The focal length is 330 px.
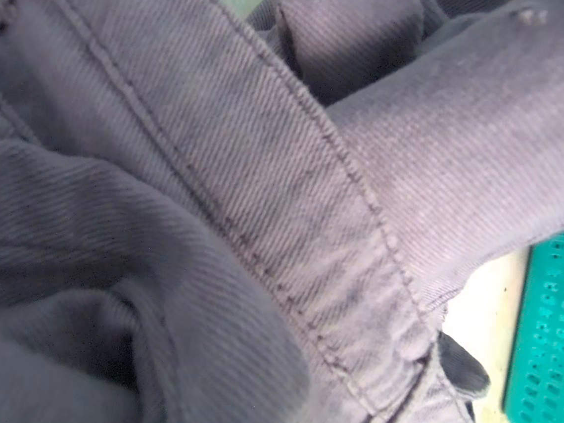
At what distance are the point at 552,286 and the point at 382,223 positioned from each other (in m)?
0.309

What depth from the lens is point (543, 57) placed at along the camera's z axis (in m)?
0.075

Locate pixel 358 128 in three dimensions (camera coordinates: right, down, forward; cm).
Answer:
(1.6, -1.7, 7.8)

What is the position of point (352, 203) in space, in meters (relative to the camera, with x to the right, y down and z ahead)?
(0.015, -0.002, 0.079)

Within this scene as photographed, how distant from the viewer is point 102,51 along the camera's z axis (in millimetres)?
67

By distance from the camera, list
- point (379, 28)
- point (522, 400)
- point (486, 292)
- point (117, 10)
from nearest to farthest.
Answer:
point (117, 10) < point (379, 28) < point (486, 292) < point (522, 400)

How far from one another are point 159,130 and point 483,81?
0.070 metres

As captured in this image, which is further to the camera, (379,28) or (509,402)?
(509,402)

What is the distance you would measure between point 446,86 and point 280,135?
0.036 metres

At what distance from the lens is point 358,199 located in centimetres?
7.9

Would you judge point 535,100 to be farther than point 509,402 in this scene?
No

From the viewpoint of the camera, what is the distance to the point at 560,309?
12.31 inches

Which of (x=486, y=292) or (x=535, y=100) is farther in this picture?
(x=486, y=292)

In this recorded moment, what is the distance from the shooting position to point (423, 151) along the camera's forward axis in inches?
3.05

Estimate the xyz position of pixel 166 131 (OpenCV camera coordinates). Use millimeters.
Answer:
(-26, -17, 72)

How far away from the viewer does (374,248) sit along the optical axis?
0.273ft

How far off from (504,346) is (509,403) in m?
0.048

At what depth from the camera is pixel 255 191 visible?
0.075m

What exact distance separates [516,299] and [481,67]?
31.4 cm

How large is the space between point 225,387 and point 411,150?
6.0 cm

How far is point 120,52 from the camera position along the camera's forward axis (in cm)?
6.9

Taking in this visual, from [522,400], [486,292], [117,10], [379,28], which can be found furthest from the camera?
[522,400]

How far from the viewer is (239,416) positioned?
0.063 metres
